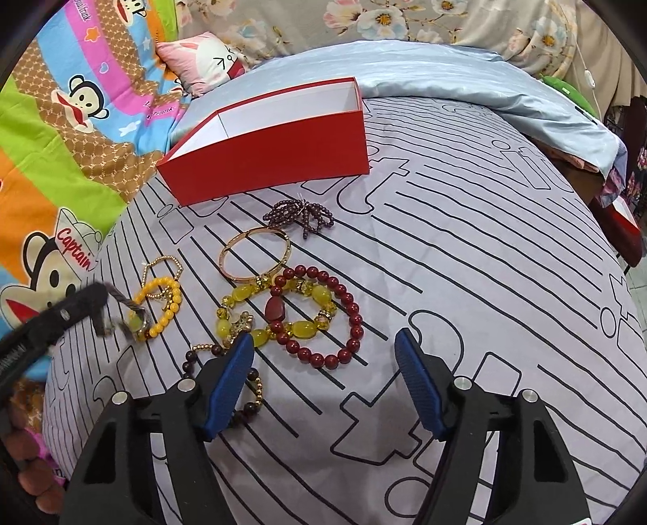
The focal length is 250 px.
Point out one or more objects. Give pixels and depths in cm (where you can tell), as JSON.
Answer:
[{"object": "red bead bracelet", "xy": [352, 319]}, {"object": "yellow glass bead bracelet", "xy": [243, 295]}, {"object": "cartoon blanket", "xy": [61, 162]}, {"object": "gold bangle", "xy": [255, 259]}, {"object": "striped grey sheet", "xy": [465, 250], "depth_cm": 15.6}]

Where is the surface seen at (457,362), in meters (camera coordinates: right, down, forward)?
(0.073, 0.049, 0.117)

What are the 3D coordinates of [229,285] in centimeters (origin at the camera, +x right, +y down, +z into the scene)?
(-7.2, 1.0, 18.1)

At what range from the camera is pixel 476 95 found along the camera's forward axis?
31.4cm

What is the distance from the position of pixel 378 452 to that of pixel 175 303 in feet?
0.577

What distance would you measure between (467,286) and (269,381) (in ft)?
0.441

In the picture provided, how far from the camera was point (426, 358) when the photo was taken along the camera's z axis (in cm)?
8.8

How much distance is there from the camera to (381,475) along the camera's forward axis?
90 mm

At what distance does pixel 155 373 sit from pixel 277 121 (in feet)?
1.220

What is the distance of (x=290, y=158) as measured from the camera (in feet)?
0.699

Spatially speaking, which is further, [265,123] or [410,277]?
[265,123]

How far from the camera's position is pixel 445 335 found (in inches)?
5.02

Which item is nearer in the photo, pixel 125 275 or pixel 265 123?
pixel 125 275

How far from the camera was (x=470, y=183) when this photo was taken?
0.633ft

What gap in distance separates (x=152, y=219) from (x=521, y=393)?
382 mm

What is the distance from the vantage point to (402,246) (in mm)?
169

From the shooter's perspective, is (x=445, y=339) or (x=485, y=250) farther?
(x=485, y=250)

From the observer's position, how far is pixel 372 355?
13.0cm
